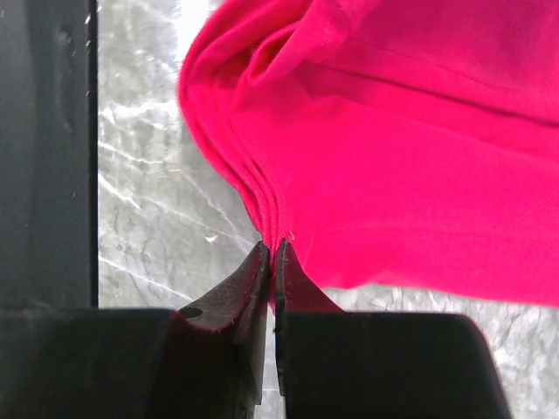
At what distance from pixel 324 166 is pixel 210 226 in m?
0.083

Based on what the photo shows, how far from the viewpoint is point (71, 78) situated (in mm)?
203

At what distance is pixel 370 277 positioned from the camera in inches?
8.86

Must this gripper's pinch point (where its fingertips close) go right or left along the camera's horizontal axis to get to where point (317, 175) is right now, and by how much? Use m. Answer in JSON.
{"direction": "right", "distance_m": 0.024}

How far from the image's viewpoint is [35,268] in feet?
0.725

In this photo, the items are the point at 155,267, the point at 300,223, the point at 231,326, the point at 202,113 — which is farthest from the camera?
the point at 155,267

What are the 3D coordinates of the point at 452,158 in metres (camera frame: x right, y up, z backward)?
(0.105, 0.031, -0.217)

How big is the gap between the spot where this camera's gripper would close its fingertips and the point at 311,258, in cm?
7.2

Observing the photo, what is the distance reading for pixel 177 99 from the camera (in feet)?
0.689

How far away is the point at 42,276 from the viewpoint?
22.2cm

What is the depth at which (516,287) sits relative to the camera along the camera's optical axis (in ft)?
0.780

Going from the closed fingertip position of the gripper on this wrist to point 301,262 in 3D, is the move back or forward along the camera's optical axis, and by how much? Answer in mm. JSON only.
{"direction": "forward", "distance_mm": 64}

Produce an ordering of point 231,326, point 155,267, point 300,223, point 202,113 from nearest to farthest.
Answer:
point 231,326 < point 202,113 < point 300,223 < point 155,267

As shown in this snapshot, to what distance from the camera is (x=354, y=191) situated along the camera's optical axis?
217mm

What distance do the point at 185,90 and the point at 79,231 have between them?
11.6 cm

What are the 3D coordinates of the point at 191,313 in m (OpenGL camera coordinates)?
(-0.021, -0.023, -0.075)

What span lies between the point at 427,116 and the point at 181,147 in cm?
15.5

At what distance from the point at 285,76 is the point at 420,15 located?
0.090 meters

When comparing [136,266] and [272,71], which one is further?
[136,266]

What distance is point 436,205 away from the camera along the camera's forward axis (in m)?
0.222

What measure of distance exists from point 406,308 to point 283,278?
0.174 metres

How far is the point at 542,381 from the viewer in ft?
0.862

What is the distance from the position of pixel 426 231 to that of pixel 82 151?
8.84 inches

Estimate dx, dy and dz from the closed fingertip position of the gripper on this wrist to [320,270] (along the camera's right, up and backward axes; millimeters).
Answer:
(27, -21, -70)

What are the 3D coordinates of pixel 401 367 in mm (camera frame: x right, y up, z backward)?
(10, -14, -31)

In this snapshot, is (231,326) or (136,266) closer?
(231,326)

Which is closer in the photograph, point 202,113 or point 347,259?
point 202,113
